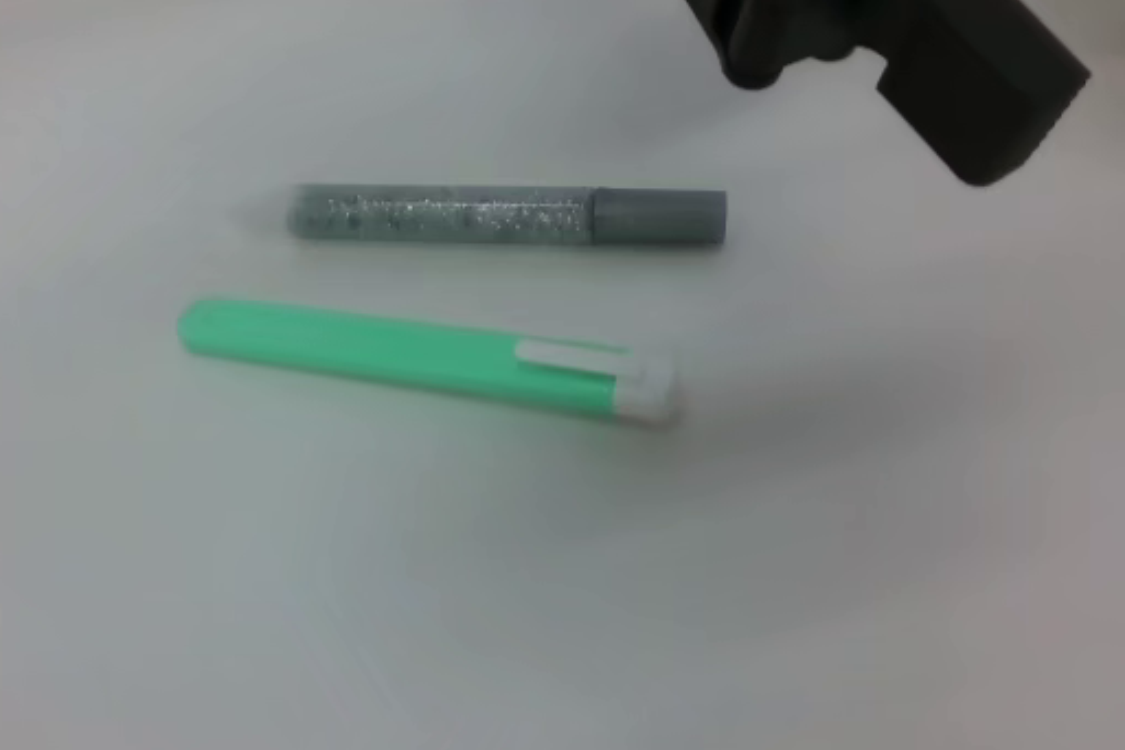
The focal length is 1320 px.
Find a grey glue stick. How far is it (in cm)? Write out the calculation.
Position in the image: (512, 213)
Opposite edges: (288, 213), (726, 219)
Span in the image = sqrt((726 - 288)^2 + (219 - 213)^2) = 438 px
Actual span ≈ 11.4 cm
Distance from the camera = focal length * actual span / span in the image = 1320 * 11.4 / 438 = 34.4 cm
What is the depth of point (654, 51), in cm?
38.8
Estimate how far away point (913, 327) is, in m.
0.31
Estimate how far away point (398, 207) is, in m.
0.34
